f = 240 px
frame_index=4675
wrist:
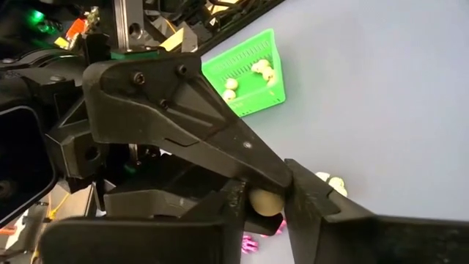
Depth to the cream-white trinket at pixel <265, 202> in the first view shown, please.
8.7 centimetres
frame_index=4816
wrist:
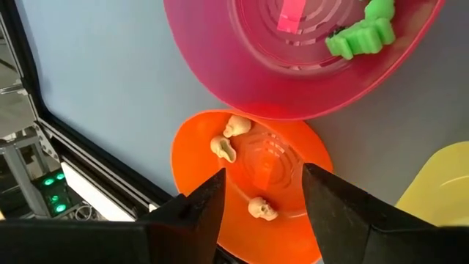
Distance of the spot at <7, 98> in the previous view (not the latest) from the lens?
9.3 centimetres
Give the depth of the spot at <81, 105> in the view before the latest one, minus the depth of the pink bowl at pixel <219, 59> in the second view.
-3.5 centimetres
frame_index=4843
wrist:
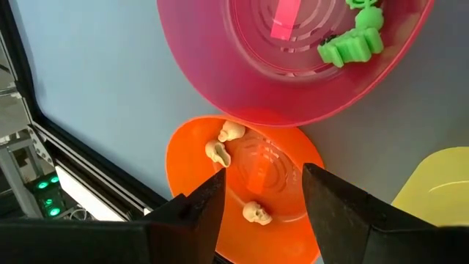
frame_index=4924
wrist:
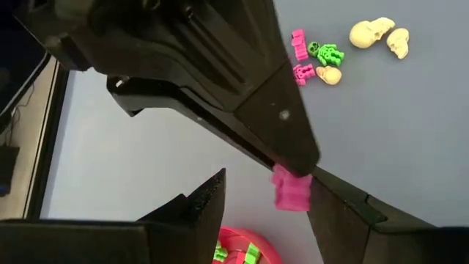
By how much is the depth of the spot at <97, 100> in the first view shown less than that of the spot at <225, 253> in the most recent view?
15.0 centimetres
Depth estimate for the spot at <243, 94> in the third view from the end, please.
13.4 centimetres
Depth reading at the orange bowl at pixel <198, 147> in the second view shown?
18.4 centimetres
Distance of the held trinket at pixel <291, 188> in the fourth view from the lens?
8.8 centimetres
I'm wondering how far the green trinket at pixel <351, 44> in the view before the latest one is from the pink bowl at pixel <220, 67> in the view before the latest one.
7.5 centimetres
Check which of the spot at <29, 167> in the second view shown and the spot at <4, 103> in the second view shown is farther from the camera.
The spot at <29, 167> in the second view shown
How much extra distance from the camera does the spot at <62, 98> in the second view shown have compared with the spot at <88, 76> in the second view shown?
6.7 centimetres
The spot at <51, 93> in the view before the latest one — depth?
35.1 centimetres
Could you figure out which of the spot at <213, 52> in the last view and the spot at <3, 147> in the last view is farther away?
The spot at <3, 147> in the last view
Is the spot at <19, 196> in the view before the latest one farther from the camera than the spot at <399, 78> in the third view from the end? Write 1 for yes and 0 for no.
1
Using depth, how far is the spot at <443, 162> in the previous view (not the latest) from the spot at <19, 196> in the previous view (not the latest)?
384.2 centimetres
